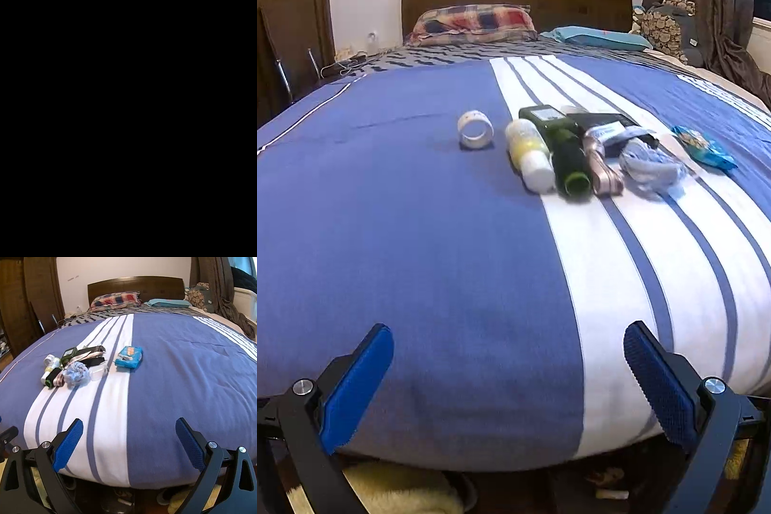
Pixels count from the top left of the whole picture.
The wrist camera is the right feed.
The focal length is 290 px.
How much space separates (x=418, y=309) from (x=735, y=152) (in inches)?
15.59

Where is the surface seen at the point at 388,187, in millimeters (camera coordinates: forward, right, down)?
(221, -103, -56)

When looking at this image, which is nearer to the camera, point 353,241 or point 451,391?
point 451,391

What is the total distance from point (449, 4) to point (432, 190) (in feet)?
5.961

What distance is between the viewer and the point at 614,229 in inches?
7.12

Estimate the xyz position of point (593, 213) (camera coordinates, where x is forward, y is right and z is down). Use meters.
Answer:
(0.193, 0.054, -0.029)

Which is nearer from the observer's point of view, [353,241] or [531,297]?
[531,297]

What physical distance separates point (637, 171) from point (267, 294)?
27.7 centimetres

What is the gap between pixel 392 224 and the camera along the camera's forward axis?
0.618ft

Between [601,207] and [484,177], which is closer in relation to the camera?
[601,207]

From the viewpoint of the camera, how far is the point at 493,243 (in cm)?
17.5

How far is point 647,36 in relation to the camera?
1.298 metres

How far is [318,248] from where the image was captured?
0.568ft

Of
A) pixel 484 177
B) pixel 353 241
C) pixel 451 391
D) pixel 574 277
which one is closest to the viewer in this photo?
pixel 451 391

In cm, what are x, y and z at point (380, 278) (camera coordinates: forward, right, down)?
(15.9, -7.7, 1.3)

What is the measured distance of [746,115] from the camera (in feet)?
1.677

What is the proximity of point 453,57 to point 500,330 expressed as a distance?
1.045 metres

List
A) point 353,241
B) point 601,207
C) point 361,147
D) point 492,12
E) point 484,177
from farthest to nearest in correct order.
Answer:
point 492,12, point 361,147, point 484,177, point 601,207, point 353,241

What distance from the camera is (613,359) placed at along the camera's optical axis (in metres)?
0.135

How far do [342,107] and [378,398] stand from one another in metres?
0.517

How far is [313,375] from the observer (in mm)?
125

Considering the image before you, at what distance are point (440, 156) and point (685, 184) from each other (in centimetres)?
22.4

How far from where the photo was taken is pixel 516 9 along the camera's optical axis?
1.102 meters
